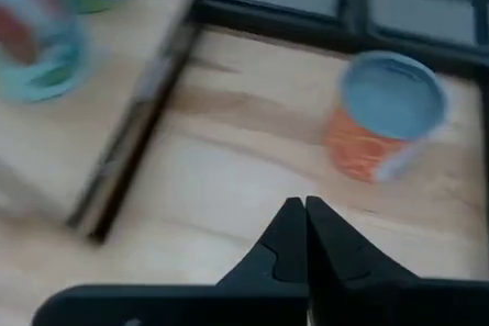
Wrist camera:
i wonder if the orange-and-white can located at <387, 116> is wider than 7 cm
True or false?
True.
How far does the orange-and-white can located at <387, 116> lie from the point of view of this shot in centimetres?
22.2 cm.
